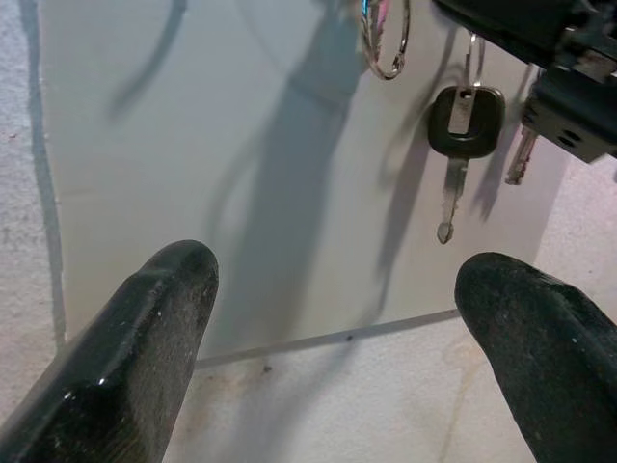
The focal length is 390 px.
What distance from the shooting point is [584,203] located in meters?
0.298

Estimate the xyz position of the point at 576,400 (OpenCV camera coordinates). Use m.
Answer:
(0.043, 0.027, 0.063)

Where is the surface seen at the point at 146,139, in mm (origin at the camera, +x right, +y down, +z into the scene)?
(-61, -34, 142)

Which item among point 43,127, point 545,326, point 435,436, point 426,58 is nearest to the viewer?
point 545,326

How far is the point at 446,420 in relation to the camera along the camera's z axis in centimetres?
31.4

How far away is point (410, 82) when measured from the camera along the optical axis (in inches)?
7.29

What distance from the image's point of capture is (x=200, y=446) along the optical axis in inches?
8.16

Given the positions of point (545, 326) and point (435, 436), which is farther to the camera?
point (435, 436)

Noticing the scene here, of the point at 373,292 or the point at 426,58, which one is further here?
the point at 373,292

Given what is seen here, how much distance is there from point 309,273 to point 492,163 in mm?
127

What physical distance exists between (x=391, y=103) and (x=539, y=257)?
0.625 feet

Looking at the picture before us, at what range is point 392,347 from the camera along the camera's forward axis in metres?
0.251

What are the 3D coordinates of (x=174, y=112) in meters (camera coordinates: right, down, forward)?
(-0.051, -0.044, 0.144)

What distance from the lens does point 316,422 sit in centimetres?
24.3

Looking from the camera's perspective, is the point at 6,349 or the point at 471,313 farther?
the point at 6,349

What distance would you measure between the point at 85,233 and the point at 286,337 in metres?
0.109

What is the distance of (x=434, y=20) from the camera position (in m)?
0.179

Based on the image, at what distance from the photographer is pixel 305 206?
18.3 centimetres

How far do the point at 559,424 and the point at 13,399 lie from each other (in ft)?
0.614

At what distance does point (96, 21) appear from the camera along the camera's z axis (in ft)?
0.408

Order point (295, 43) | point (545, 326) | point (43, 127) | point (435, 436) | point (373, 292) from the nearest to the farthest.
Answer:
point (545, 326) → point (43, 127) → point (295, 43) → point (373, 292) → point (435, 436)

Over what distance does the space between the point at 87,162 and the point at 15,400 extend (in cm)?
10.1

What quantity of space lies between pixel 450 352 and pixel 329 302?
0.127 meters
